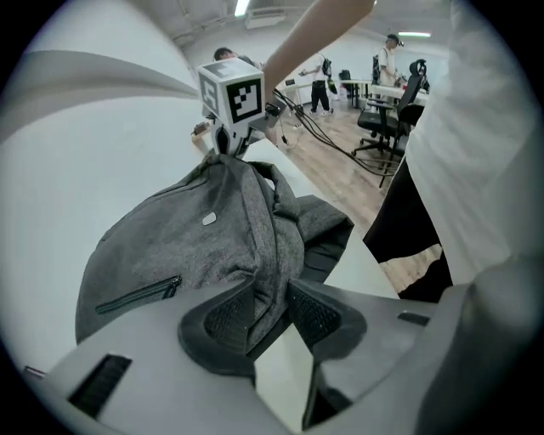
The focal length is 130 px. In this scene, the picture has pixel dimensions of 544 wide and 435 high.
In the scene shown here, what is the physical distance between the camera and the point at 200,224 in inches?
6.99

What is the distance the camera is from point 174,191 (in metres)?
0.221

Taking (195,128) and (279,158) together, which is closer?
(279,158)

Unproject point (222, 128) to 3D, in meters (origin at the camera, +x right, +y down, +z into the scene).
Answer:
(-0.090, -0.164, 0.201)

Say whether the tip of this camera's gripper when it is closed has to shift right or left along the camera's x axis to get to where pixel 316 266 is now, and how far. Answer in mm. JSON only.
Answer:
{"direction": "right", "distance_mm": 38}

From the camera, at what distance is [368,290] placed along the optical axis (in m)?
0.097

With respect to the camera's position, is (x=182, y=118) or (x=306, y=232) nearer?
(x=306, y=232)

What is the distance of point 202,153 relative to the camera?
1.548 metres

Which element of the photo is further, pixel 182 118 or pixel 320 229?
pixel 182 118

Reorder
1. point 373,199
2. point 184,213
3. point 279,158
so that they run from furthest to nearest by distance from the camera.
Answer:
point 373,199
point 279,158
point 184,213

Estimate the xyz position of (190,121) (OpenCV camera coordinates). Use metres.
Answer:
(-1.158, -1.379, 1.418)

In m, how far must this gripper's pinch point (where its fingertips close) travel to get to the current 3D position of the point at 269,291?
0.020

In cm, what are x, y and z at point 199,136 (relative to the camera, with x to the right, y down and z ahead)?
(-90.0, -101.7, 133.0)

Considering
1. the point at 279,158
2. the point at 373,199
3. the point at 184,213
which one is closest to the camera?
the point at 184,213

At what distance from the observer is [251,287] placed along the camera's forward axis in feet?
0.328

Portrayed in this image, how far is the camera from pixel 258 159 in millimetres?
298

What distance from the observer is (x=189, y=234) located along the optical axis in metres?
0.169

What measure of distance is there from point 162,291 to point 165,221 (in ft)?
0.376

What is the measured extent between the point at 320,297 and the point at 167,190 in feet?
1.014

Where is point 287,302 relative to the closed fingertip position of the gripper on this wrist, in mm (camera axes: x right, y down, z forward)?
(8, 28, 0)

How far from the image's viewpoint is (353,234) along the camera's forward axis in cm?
13.4

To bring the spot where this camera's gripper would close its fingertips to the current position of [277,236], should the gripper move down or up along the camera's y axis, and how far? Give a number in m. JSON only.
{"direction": "up", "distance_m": 0.036}

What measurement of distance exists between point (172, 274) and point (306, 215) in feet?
0.585

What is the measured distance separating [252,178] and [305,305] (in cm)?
14.2

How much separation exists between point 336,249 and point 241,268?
99 mm

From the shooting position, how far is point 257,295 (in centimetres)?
10.9

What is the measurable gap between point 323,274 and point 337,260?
0.021 meters
